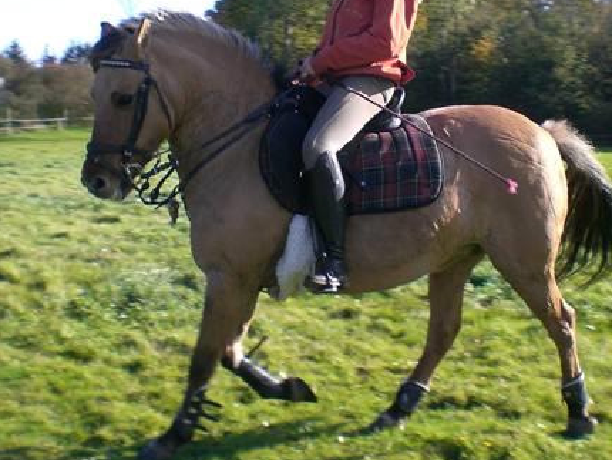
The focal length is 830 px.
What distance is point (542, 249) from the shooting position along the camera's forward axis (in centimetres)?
579

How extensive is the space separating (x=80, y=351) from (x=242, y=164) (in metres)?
2.62

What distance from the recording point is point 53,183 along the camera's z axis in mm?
20007

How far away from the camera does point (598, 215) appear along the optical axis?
254 inches

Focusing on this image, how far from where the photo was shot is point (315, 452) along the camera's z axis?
548cm

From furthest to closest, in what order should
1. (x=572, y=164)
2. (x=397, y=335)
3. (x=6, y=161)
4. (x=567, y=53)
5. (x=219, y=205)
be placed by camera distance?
(x=567, y=53) > (x=6, y=161) > (x=397, y=335) > (x=572, y=164) > (x=219, y=205)

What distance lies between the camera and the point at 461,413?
623 cm

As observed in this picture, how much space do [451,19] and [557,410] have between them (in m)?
45.6

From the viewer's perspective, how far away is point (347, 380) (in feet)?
22.3

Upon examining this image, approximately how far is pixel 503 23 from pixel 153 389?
4529 centimetres

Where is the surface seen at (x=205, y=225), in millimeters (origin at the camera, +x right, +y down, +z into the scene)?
(-637, -28, 5263)

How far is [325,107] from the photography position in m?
5.21

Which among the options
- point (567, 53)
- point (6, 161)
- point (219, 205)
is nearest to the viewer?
point (219, 205)

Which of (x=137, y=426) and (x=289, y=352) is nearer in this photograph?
(x=137, y=426)

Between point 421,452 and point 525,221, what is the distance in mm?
1681

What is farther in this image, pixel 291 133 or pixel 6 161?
pixel 6 161

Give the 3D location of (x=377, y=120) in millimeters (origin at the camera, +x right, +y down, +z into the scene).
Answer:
(474, -729, 5567)

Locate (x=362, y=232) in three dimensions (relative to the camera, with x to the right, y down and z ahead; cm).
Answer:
(36, 2, 545)

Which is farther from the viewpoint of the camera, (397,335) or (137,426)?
(397,335)

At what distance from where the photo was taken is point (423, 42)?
49396mm

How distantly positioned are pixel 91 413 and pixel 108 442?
0.44 meters

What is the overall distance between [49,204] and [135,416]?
10446 millimetres

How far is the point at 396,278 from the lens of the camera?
567cm
